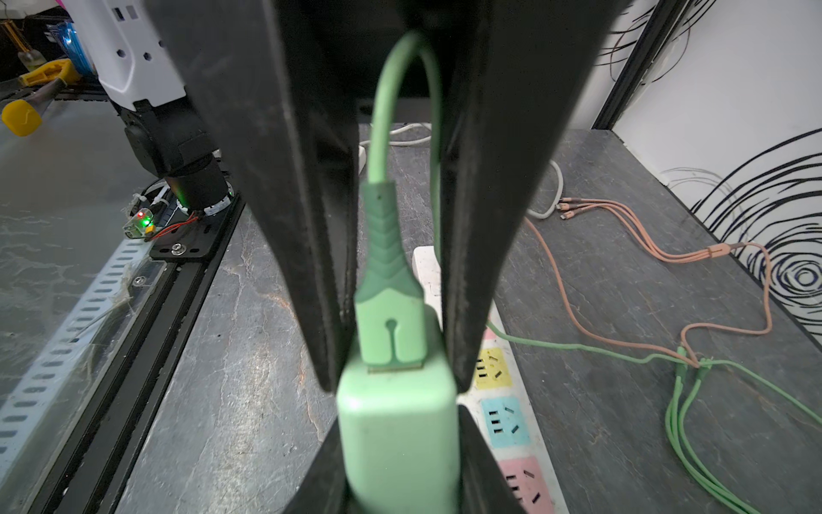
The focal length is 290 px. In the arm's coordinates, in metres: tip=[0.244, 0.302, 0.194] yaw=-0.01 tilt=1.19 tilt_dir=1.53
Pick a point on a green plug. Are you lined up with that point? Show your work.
Green plug: at (389, 304)
Where the gripper would land if it went straight down: (398, 419)
Gap right in the image: about -0.005 m
Gap up in the image: about 0.007 m
Image right, in the arm's axes = (cos(yaw), sin(yaw)) = (cos(-0.01), sin(-0.01)) = (1.000, -0.010)
Image up, in the arm's axes = (-sin(yaw), cos(yaw)) = (0.010, 1.000)
Move = gap right * image right + gap up * image up = -0.005 * (1.000, -0.010) + 0.007 * (0.010, 1.000) = (-0.005, 0.007) m
Goal = tip + move = (0.244, 0.302) + (-0.005, 0.007) = (0.239, 0.309) m
Length of the move = sqrt((-0.005)^2 + 0.007^2) = 0.009 m
Lined up (within 0.02 m)? 0.009 < 0.02, so yes
